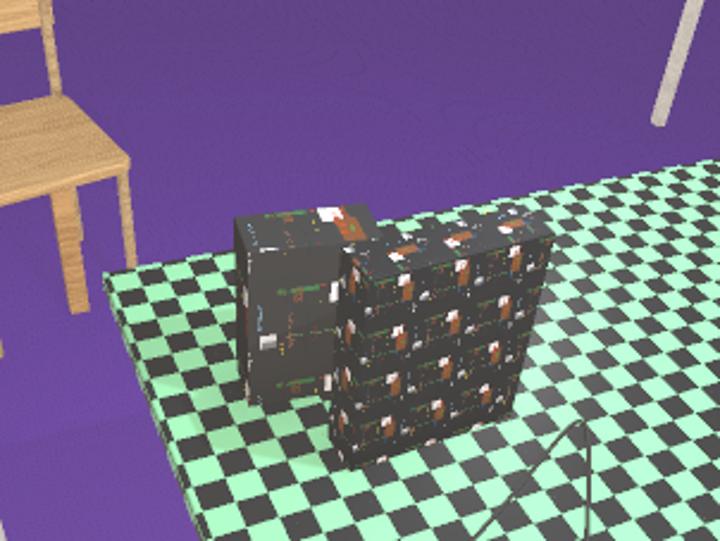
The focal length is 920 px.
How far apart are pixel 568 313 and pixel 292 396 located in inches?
15.72

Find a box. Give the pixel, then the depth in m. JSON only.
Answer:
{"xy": [292, 296], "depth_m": 0.947}

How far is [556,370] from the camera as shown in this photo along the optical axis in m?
1.109

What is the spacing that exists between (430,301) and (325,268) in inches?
5.19

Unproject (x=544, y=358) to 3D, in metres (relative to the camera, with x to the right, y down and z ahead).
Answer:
(0.229, 0.110, 1.126)

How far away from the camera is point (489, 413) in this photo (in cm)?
101.6

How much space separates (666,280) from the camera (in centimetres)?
127.9

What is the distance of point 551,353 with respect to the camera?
3.720ft

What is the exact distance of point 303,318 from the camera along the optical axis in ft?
3.181

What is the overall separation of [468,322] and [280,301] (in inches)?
7.66

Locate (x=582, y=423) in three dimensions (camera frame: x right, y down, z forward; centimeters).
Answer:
(25.5, 17.5, 103.4)

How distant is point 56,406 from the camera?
224.2 centimetres

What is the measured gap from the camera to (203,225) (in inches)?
114.47

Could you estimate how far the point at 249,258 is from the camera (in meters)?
0.903

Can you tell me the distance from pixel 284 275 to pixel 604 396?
1.381ft
